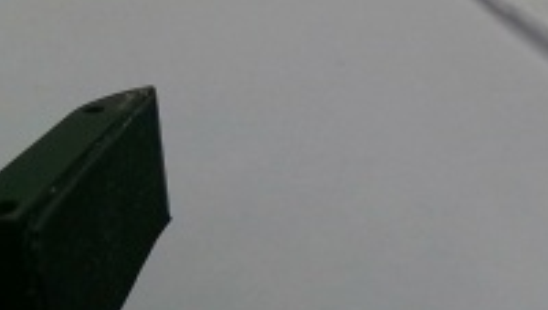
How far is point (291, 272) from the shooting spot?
0.200 m

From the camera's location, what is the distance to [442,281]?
0.202 m

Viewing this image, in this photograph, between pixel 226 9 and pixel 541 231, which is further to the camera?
pixel 226 9

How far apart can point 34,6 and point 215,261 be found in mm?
165

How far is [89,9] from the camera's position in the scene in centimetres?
29.2

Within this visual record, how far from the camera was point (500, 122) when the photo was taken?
0.263 metres

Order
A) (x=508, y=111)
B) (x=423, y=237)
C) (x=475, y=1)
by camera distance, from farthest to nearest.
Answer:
(x=475, y=1)
(x=508, y=111)
(x=423, y=237)

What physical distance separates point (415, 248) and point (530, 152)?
0.266 ft

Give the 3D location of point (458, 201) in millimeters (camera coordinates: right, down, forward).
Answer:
(73, 18, 228)

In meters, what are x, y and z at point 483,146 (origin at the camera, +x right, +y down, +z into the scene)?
(0.092, -0.003, 0.250)

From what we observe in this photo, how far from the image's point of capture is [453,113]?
264mm

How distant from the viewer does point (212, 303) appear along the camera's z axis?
191 mm

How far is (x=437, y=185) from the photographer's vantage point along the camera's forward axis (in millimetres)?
233

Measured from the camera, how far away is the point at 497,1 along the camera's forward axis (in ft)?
1.113

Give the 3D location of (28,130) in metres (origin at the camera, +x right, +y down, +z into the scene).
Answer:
(-0.090, -0.010, 0.235)

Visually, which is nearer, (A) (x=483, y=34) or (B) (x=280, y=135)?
(B) (x=280, y=135)

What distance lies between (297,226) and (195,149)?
51 mm

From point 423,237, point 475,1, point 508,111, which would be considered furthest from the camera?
point 475,1

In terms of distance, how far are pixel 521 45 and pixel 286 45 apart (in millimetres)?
133

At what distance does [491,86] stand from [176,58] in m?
0.152

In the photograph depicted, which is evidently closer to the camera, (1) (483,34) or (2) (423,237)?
(2) (423,237)

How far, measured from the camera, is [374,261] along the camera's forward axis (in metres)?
0.206

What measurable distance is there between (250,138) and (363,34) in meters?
0.099
